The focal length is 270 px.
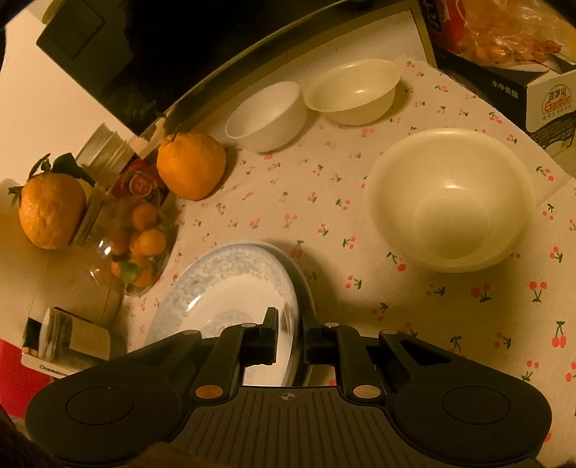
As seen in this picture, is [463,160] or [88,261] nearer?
[463,160]

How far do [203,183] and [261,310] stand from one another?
21.7 centimetres

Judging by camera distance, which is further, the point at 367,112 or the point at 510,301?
the point at 367,112

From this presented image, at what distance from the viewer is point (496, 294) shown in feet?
0.434

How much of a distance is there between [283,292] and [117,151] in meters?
0.334

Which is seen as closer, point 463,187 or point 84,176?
point 463,187

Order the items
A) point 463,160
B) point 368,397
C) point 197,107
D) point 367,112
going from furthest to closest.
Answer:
point 197,107 > point 367,112 > point 463,160 > point 368,397

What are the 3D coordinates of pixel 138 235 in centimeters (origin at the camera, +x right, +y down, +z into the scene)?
(-19.9, -1.7, 31.7)

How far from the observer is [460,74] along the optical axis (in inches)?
15.91

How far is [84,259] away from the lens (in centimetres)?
30.9

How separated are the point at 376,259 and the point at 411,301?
4.3cm

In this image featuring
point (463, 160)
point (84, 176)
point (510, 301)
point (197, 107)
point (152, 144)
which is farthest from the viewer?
point (152, 144)

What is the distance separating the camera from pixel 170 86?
26.7 centimetres

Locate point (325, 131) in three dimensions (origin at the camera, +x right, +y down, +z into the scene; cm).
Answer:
(4.3, -13.7, 29.5)

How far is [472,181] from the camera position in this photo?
16.3cm

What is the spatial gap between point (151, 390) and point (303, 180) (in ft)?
0.813

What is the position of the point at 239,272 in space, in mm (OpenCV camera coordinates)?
(-36, 18, 194)

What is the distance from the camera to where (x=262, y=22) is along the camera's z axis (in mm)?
228

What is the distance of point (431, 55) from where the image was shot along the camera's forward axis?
318 mm

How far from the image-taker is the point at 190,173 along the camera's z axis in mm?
310

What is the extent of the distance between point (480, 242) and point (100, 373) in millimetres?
209

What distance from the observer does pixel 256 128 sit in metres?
0.348

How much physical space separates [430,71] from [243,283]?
1.080 feet
